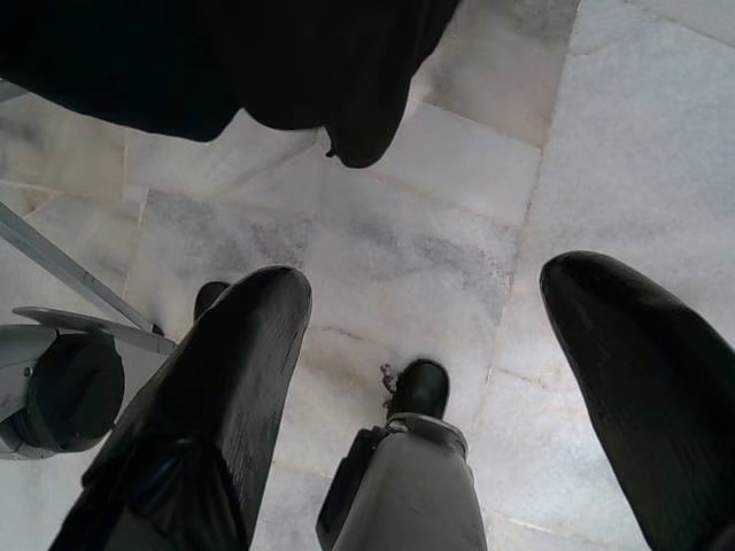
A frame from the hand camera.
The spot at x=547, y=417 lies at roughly 24.0 inches from the camera.
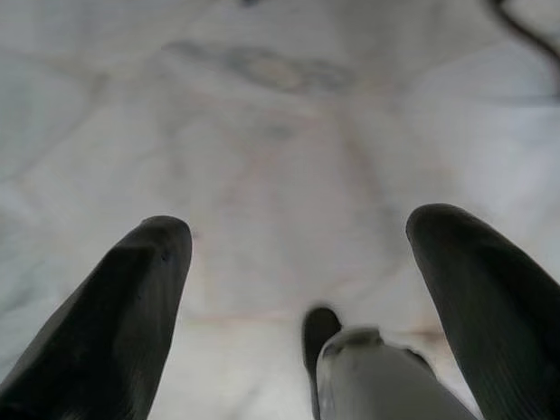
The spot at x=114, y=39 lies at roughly 31.5 inches from the camera.
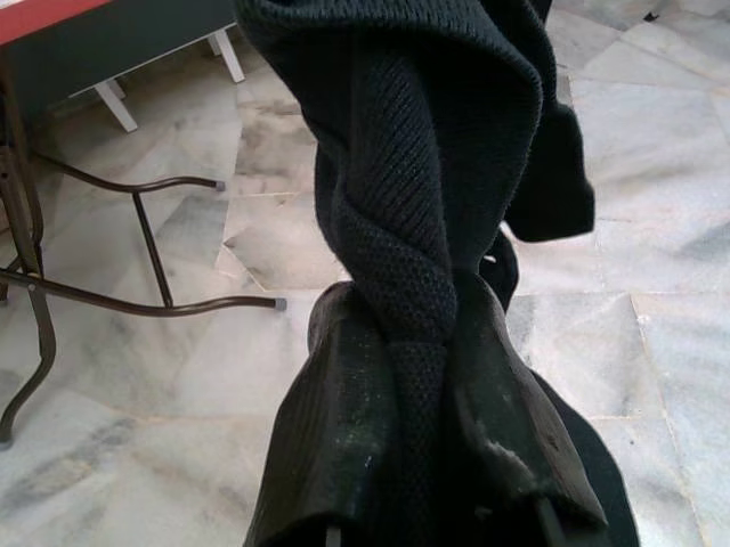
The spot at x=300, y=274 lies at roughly 41.9 inches from the camera.
